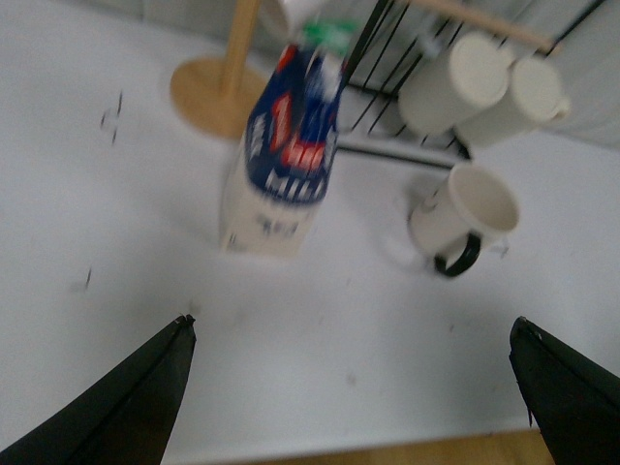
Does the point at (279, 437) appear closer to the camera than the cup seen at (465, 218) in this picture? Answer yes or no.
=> yes
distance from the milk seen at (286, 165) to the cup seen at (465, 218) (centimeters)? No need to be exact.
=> It's about 22 cm.
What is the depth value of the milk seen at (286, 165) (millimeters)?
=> The camera is 243 mm from the milk seen at (286, 165).
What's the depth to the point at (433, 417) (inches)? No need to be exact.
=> Looks like 14 in.
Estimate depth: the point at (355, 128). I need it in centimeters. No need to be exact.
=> 51 cm or so.
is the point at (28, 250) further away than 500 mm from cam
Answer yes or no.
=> no
